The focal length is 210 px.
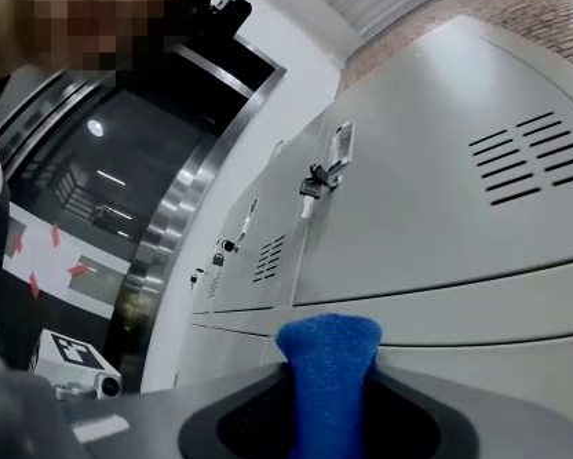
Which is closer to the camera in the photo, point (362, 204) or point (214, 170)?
point (362, 204)

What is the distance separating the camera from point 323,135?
354 millimetres

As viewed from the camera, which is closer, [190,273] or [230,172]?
[190,273]

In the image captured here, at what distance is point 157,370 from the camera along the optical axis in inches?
21.12

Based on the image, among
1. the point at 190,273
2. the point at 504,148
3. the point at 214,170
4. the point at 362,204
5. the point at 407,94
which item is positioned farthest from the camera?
the point at 214,170

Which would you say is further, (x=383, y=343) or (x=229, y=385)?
(x=383, y=343)

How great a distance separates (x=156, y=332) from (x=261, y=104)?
131.3 centimetres

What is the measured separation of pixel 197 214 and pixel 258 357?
0.720 meters

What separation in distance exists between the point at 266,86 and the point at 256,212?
1331 millimetres

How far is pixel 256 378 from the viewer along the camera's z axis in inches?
3.06

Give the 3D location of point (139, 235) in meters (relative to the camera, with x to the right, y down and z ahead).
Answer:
(-0.639, 0.007, 0.848)

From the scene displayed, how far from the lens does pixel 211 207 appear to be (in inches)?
33.70

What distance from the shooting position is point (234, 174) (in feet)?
3.202

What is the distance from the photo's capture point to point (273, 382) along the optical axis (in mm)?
74

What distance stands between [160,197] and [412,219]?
108.6 centimetres

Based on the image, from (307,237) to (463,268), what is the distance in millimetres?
161

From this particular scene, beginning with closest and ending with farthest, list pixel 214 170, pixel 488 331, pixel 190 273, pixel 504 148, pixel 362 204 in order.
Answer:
pixel 488 331 → pixel 504 148 → pixel 362 204 → pixel 190 273 → pixel 214 170

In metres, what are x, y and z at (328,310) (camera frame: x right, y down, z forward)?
(0.031, 0.063, 0.150)

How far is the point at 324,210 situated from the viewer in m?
0.227

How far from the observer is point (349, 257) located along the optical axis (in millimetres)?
159

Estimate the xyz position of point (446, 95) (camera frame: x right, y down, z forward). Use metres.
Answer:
(0.143, -0.135, 0.148)

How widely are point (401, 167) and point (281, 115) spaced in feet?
4.657

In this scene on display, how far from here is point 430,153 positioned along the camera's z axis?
0.137m
